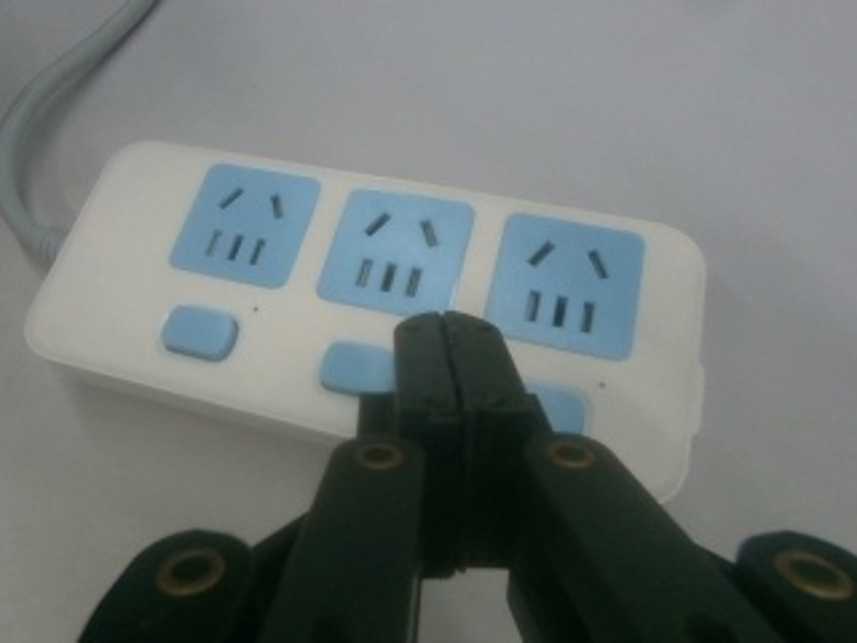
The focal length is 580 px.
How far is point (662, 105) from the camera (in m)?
0.19
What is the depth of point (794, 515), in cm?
14.2
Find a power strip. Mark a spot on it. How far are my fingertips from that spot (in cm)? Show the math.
Where the fingertips would meet: at (435, 366), depth ≈ 11.2 cm
Power strip: at (247, 266), depth ≈ 14.9 cm
Forward = object depth − fingertip depth = 14.9 − 11.2 = 3.7 cm
Right of the fingertips ≈ -4.5 cm
Down from the fingertips ≈ -2.3 cm
Distance = √(forward² + right² + down²) = √(3.7² + (-4.5)² + (-2.3)²) = 6.3 cm
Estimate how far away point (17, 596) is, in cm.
15.3
